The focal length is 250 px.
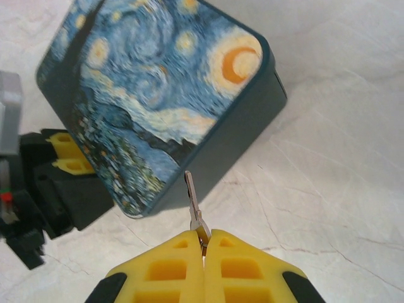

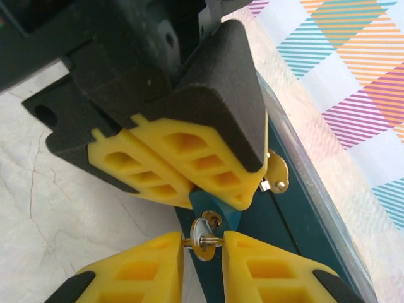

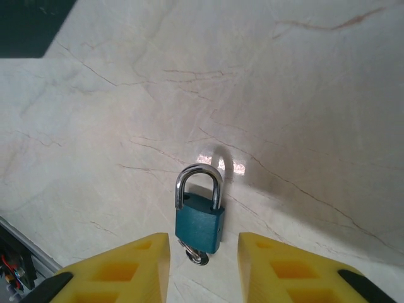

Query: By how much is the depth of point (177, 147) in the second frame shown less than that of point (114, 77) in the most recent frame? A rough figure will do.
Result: 0.06 m.
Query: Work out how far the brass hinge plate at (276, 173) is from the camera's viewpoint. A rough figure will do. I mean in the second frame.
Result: 0.12 m.
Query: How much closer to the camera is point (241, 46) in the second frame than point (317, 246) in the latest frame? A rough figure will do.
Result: 0.02 m.
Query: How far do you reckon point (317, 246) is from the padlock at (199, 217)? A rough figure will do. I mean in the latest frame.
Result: 0.05 m.
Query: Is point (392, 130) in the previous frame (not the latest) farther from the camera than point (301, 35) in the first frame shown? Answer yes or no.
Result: Yes.
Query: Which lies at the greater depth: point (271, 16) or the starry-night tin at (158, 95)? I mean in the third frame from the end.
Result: Point (271, 16).
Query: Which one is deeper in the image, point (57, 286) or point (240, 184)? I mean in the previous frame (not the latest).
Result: Point (57, 286).
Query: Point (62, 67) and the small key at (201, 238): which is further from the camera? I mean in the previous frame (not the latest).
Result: Point (62, 67).
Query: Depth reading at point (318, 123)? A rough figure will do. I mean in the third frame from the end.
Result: 0.18 m.
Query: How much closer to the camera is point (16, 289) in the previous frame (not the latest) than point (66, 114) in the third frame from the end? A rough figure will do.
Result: 0.06 m.
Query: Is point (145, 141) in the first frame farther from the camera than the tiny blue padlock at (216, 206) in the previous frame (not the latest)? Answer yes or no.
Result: Yes.
